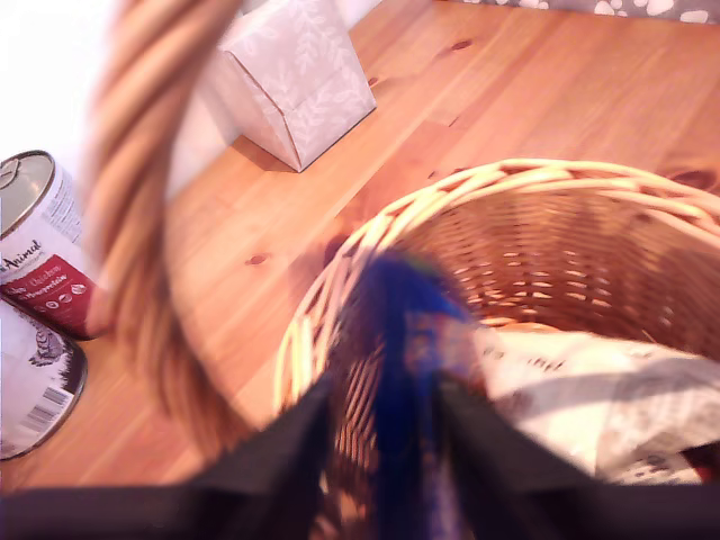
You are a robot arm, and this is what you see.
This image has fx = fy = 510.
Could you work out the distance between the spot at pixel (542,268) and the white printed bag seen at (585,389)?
As the crow flies, the spot at pixel (542,268) to the white printed bag seen at (585,389) is 70 millimeters.
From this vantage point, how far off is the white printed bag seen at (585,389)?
The z-distance from the camera to the white printed bag seen at (585,389) is 187 millimeters.
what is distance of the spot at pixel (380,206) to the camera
Measured from the camera, the spot at pixel (380,206) is 391 millimeters away.
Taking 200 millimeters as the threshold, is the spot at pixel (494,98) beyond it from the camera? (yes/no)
yes
